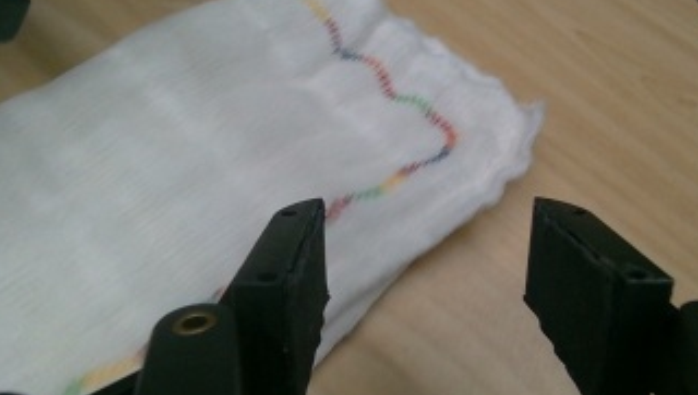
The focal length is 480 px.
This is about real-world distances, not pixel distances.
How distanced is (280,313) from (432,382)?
93mm

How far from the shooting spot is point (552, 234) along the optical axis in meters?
0.08

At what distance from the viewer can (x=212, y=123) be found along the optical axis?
0.551 feet

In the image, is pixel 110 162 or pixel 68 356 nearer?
pixel 68 356

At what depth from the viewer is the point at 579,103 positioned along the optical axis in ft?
0.67

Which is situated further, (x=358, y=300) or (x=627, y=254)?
(x=358, y=300)

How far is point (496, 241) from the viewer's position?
0.17 metres

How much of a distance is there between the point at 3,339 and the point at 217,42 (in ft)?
0.38

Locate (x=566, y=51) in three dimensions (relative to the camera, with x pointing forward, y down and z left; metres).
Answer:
(0.221, -0.071, -0.105)

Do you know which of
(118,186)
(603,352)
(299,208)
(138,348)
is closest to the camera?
(603,352)

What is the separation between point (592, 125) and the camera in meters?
0.20

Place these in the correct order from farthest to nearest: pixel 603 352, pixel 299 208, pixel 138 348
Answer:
pixel 138 348
pixel 299 208
pixel 603 352

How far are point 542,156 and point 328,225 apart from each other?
3.74 inches

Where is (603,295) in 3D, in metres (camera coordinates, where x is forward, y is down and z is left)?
(0.068, 0.015, -0.038)

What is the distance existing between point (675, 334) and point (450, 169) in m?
0.11

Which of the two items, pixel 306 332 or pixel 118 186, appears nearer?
pixel 306 332

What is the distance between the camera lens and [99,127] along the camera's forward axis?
165 mm

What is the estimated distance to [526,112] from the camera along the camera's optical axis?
0.19 metres

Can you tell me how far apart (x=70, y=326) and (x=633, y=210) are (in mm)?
197

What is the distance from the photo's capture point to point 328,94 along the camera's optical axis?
7.28 inches

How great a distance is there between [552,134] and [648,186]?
4.4 centimetres

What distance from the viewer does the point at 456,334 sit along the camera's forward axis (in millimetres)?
151

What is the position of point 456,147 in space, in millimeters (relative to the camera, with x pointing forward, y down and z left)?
(174, -19, -40)
